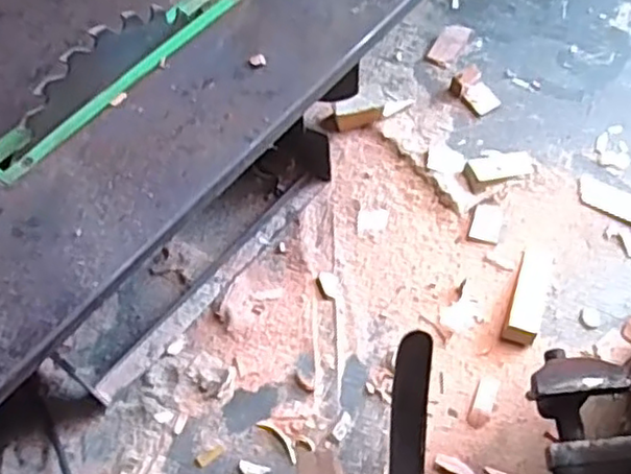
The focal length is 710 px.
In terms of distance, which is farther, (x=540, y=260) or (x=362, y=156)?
(x=362, y=156)

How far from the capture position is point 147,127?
48.0 centimetres

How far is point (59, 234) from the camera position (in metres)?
0.444

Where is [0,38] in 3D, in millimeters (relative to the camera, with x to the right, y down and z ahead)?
(-216, -137, 523)

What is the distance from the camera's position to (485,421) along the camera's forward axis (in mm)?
599

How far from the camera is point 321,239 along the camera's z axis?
0.706 meters

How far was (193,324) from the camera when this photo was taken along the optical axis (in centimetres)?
66.9

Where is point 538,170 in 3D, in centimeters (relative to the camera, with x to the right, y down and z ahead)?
(23.5, -6.9, 72.3)

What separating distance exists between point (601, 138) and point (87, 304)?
56.0 cm

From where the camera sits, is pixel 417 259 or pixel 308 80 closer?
pixel 308 80

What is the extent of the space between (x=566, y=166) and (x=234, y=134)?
1.325 feet

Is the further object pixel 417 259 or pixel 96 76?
pixel 417 259

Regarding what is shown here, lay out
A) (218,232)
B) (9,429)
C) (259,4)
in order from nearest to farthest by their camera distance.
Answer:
(259,4) < (9,429) < (218,232)

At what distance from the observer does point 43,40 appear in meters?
0.520

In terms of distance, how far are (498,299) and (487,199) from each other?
0.108 meters

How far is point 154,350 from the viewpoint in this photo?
2.146 feet

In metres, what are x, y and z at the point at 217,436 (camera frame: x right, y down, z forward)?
(-0.084, 0.175, 0.621)

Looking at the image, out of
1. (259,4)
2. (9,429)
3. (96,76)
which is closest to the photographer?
(96,76)

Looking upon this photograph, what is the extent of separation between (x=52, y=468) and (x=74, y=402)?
58 millimetres

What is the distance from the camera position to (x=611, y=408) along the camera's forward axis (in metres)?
0.597

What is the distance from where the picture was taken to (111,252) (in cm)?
43.7

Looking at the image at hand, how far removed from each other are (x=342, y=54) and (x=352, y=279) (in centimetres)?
24.2

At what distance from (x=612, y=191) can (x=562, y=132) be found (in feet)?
0.291
